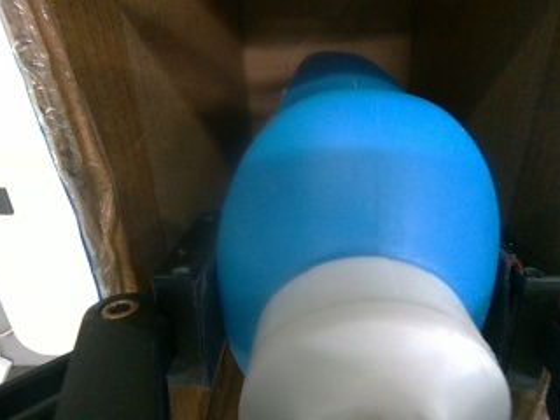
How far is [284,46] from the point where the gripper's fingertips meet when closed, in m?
0.14

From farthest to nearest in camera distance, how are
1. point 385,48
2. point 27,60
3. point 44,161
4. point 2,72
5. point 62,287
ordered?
point 62,287 > point 44,161 > point 2,72 > point 385,48 > point 27,60

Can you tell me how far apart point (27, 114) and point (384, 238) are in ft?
0.88

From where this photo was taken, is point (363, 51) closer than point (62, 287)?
Yes

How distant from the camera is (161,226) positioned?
0.08 metres

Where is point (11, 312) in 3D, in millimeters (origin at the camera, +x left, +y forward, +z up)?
(225, 330, -86)

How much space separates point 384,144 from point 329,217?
16 mm

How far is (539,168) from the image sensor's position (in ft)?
0.22

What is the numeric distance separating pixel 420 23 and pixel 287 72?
73 millimetres

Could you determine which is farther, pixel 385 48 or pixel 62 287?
pixel 62 287

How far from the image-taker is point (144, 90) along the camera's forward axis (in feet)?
0.25

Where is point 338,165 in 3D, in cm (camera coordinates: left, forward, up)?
(-1.0, 6.7, 0.8)

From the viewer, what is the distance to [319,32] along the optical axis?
0.664ft

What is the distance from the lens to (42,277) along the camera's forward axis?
0.31 metres

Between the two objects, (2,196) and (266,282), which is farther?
(2,196)

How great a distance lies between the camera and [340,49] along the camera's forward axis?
20.5cm

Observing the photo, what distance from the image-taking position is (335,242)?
0.07 metres

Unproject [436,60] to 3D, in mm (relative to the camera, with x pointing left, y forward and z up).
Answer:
(-65, 154, 62)

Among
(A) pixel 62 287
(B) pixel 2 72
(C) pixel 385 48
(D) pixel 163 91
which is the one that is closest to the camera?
(D) pixel 163 91

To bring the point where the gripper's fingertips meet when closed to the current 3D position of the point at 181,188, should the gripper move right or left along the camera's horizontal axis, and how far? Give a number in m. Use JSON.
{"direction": "left", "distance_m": 0.040}

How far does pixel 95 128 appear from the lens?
7.1 cm

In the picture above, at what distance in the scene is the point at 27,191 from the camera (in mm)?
277

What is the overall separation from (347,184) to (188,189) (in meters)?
0.05

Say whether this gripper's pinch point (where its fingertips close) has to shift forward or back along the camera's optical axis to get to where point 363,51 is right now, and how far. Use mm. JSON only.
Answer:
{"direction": "forward", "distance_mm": 91}

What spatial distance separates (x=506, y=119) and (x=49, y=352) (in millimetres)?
393

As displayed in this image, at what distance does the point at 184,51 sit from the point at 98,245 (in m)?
0.05

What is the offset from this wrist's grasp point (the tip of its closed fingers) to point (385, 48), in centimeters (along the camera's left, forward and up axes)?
(-4.1, 8.8, 9.5)
